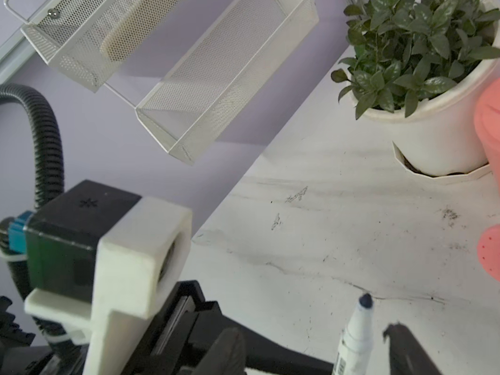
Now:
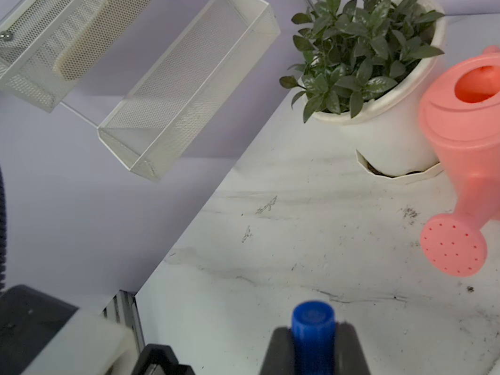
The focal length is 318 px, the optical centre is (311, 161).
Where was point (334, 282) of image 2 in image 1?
[368, 277]
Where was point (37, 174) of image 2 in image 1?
[76, 150]
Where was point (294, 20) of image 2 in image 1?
[346, 11]
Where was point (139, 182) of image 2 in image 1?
[171, 163]
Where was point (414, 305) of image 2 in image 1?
[452, 308]
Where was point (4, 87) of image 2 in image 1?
[54, 66]
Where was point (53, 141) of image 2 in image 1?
[93, 119]
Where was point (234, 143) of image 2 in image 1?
[263, 129]
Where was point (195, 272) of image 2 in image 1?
[224, 255]
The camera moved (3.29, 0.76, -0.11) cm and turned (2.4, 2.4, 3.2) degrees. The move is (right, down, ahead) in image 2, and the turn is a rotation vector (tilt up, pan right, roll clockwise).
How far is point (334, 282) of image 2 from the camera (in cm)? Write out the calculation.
Same point in image 1: (368, 277)
Lens distortion: small, but non-square pixels can throw off triangulation
Estimated depth ≈ 38.3 cm
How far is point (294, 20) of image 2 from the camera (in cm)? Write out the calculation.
Same point in image 1: (346, 11)
Lens distortion: small, but non-square pixels can throw off triangulation
Estimated depth ≈ 33.5 cm
